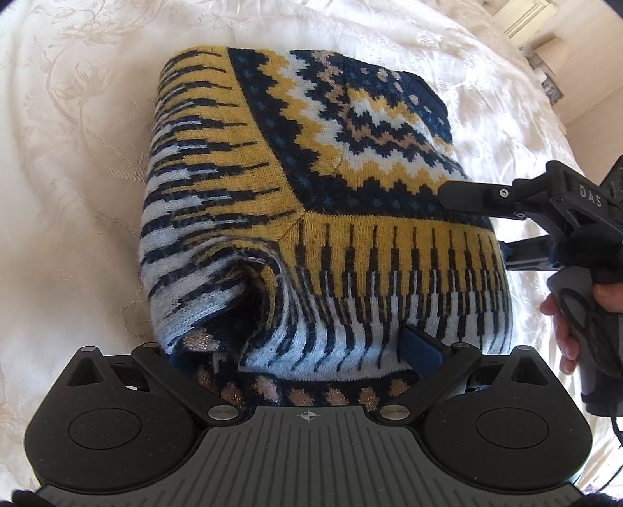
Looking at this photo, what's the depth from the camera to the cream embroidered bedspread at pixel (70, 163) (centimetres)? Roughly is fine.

11

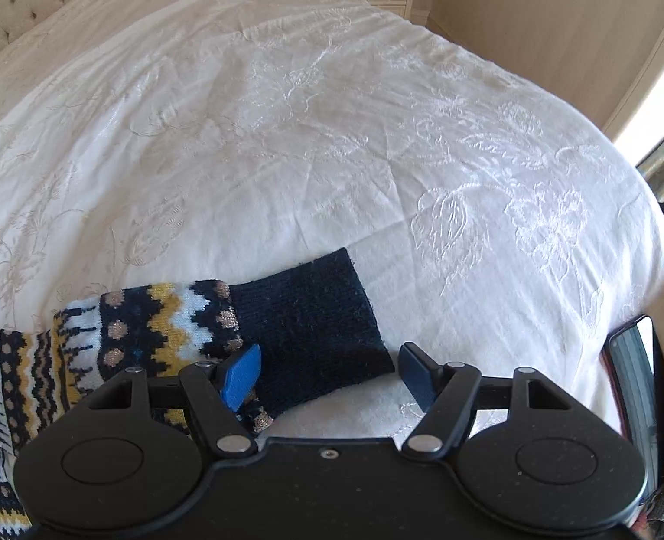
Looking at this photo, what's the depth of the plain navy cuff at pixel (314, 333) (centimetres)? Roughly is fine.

16

